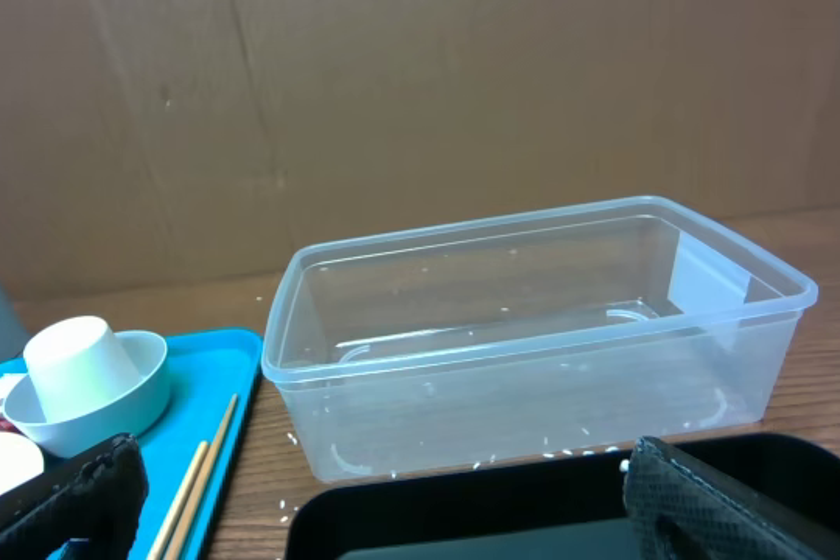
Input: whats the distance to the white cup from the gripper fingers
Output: Roughly 34.4 cm.
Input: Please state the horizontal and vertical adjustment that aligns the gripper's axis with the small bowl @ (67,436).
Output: 22.2 cm left / 17.6 cm down.
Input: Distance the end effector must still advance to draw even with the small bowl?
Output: Roughly 20.0 cm.
